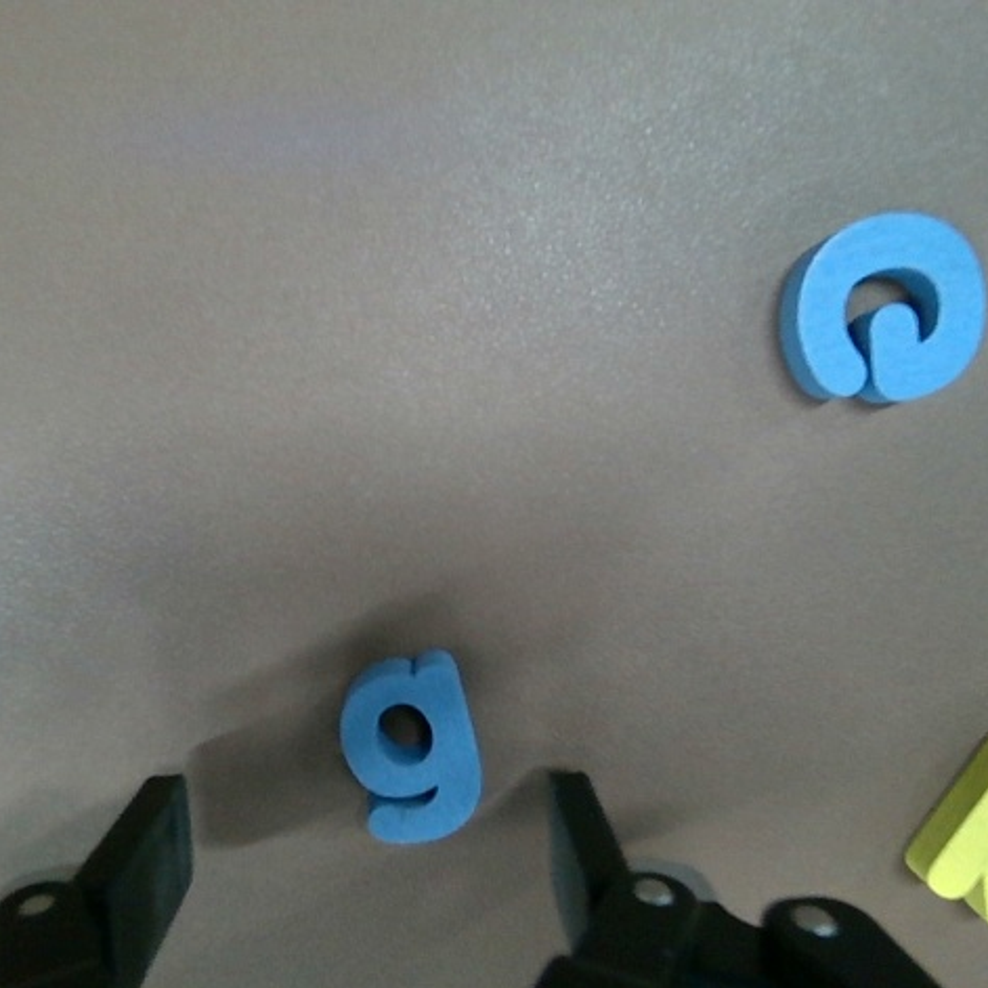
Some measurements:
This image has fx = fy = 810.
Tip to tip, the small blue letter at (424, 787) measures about three centimetres.
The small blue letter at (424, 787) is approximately two centimetres in width.
